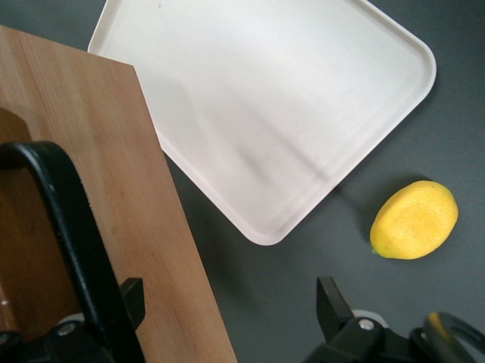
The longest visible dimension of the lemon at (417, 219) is 82 mm.
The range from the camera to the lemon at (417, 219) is 254 mm.
